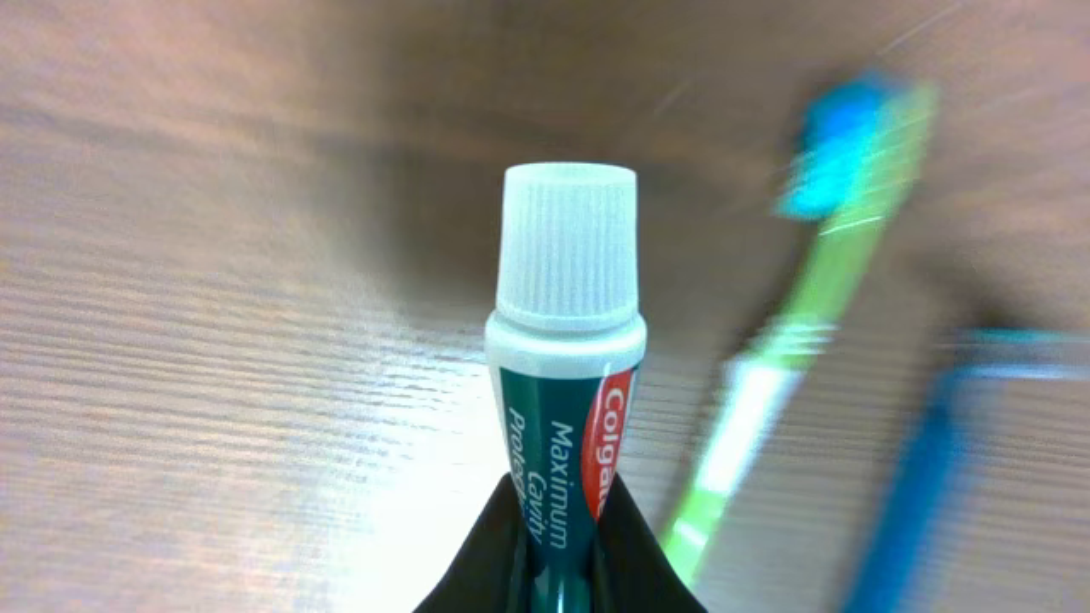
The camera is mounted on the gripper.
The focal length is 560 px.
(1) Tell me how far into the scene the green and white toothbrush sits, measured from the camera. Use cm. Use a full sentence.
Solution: The camera sees the green and white toothbrush at a depth of 13.9 cm.
